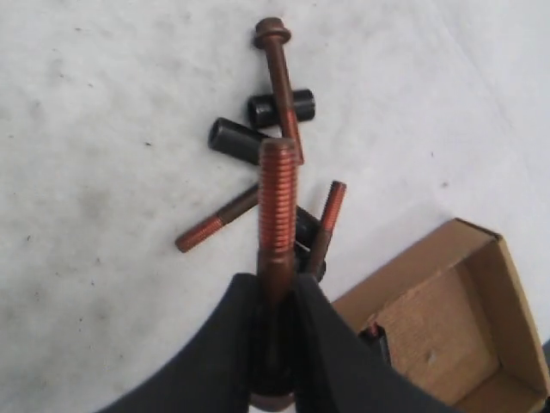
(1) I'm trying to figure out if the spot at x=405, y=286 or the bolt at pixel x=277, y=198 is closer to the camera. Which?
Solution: bolt at pixel x=277, y=198
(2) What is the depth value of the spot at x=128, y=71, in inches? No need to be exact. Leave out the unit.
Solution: 8
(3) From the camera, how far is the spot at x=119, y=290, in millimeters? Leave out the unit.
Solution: 236
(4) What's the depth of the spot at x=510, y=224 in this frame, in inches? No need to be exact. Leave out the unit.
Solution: 13
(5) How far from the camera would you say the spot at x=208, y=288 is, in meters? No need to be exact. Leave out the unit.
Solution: 0.25
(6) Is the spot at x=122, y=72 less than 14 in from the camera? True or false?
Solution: True
